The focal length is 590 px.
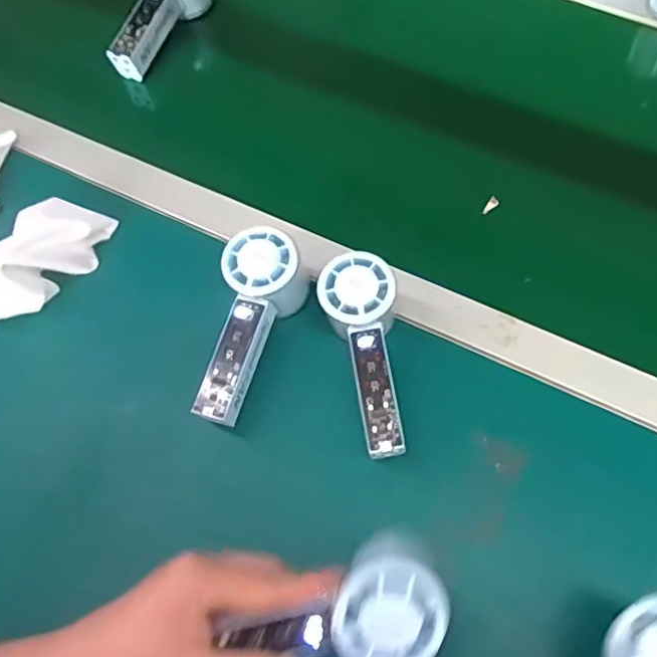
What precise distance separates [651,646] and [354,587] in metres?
0.178

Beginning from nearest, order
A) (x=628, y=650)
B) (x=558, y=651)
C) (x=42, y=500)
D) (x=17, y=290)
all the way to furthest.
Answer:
1. (x=628, y=650)
2. (x=558, y=651)
3. (x=42, y=500)
4. (x=17, y=290)

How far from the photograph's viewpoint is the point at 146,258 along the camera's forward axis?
56.2cm

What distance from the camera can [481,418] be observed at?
438 millimetres

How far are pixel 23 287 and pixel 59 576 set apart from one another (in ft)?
0.761

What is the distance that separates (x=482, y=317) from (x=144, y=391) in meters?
0.285

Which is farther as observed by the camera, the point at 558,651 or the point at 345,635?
the point at 558,651

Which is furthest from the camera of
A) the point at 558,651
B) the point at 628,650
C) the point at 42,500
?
the point at 42,500

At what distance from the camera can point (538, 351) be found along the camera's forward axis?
17.97 inches

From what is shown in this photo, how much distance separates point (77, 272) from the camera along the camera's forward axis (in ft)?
1.827

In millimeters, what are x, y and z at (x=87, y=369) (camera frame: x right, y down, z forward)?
(-192, 36, 524)

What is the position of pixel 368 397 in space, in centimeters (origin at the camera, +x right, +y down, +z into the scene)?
(3.2, 5.2, 43.0)

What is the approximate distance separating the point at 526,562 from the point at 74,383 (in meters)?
0.385

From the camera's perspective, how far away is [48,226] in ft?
1.748

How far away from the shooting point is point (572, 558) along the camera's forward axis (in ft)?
1.301

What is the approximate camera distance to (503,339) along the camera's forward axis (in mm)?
465

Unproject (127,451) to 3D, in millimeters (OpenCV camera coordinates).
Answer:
(-151, 98, 485)

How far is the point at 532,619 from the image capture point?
39.2cm

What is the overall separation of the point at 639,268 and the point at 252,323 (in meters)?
0.367

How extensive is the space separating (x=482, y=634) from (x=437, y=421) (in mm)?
156

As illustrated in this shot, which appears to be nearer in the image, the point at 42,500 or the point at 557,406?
the point at 557,406

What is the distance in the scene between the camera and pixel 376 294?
0.441m
